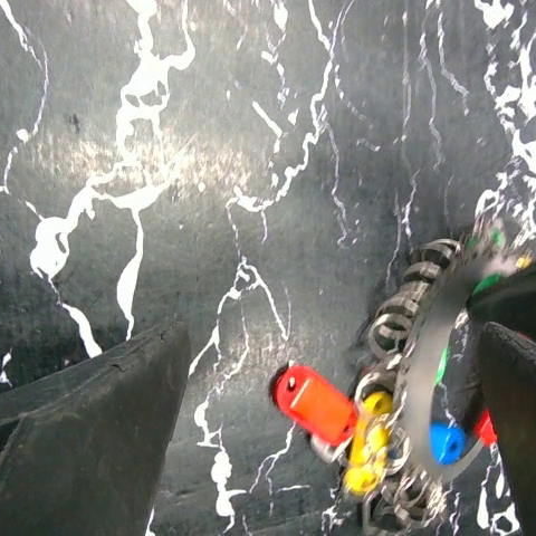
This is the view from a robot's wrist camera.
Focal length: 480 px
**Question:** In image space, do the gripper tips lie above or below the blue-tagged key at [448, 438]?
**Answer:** above

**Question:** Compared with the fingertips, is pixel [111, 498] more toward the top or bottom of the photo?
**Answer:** bottom

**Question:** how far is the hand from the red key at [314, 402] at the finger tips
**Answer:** 8.1 centimetres

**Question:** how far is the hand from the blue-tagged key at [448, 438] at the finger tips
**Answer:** 15.1 centimetres

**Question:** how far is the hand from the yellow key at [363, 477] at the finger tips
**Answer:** 12.2 centimetres

